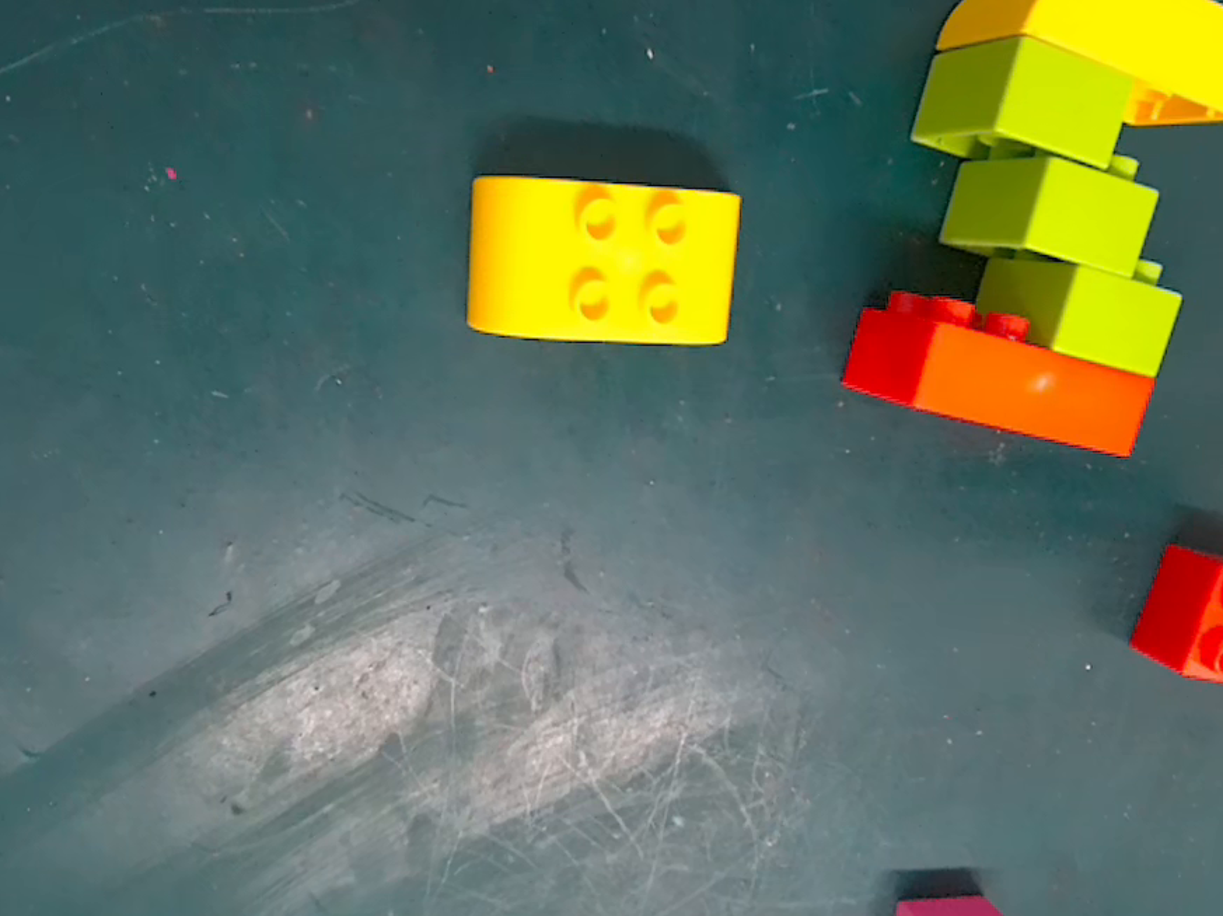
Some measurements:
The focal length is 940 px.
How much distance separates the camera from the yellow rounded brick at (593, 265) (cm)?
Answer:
Roughly 20.4 centimetres
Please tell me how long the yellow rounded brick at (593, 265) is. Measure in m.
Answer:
Roughly 0.059 metres
